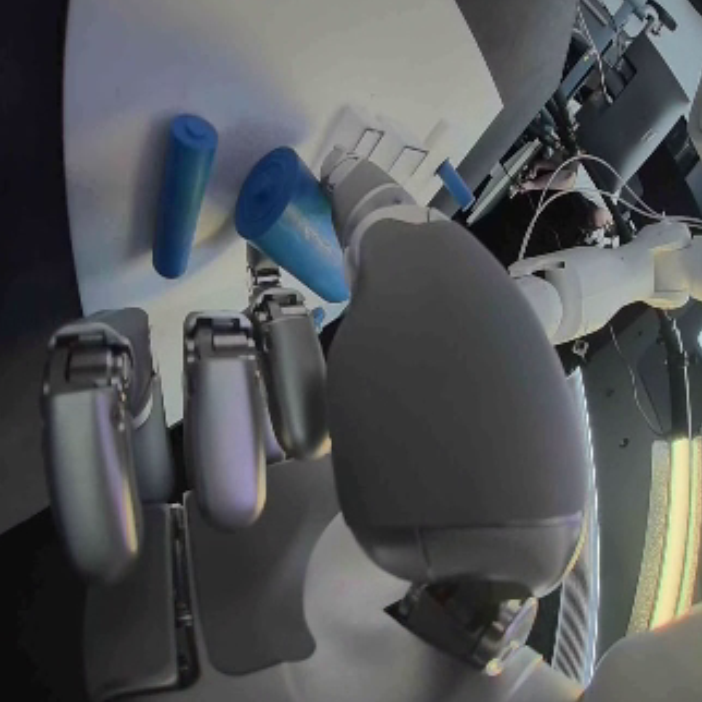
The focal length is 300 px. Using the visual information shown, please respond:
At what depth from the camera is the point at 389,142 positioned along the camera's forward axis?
0.130m

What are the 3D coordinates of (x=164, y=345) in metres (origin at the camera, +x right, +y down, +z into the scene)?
(-0.111, 0.001, 0.155)

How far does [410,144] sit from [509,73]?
0.645ft

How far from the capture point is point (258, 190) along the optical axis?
99 millimetres

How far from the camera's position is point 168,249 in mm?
82

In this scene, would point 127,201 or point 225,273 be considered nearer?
point 127,201

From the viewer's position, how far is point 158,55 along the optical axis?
0.148 ft

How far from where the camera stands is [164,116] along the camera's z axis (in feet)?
0.194

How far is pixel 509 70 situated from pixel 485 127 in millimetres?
66

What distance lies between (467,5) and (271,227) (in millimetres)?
141

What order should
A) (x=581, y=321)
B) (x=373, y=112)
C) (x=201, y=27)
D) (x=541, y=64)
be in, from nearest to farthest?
1. (x=201, y=27)
2. (x=373, y=112)
3. (x=541, y=64)
4. (x=581, y=321)

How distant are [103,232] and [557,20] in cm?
41.2

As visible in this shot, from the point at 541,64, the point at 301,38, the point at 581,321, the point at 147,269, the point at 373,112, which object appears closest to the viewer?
the point at 301,38

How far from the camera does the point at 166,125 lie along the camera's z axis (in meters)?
0.062

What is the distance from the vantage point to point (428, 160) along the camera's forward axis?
0.212 m

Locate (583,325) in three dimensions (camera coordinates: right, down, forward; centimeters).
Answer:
(34.5, -1.4, 36.2)

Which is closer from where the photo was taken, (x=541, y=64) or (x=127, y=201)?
(x=127, y=201)

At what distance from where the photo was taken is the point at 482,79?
0.176 metres

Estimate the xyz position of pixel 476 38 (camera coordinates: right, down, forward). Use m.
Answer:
(0.083, -0.151, 0.130)

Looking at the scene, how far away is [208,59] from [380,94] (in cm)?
9.0

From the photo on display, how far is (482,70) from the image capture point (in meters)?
0.167

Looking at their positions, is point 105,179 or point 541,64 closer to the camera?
point 105,179

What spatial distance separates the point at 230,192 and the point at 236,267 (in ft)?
0.171
